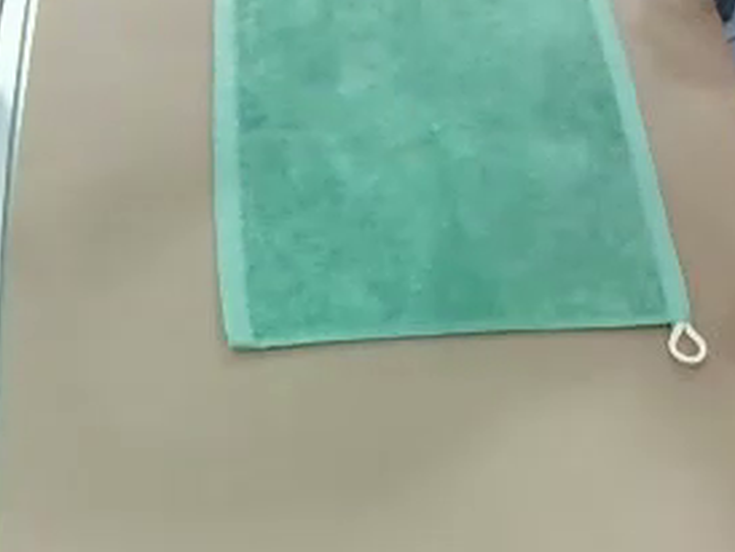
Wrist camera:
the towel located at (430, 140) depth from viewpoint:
74.1cm
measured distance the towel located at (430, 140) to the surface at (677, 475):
30.9cm
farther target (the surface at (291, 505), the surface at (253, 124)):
The surface at (253, 124)
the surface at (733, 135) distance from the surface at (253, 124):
39.1cm
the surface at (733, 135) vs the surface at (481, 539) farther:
The surface at (733, 135)
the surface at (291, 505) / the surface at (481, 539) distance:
12.4cm
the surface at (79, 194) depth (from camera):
70.2cm
